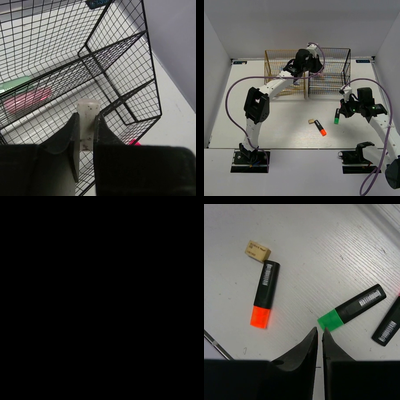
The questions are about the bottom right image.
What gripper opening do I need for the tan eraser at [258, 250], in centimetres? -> 2.3
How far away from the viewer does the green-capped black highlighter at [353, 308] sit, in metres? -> 0.248
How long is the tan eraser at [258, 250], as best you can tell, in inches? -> 1.4
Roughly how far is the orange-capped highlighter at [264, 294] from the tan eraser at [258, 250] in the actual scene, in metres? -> 0.067
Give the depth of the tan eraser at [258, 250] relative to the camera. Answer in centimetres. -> 26.0
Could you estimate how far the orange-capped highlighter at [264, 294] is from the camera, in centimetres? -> 26.2
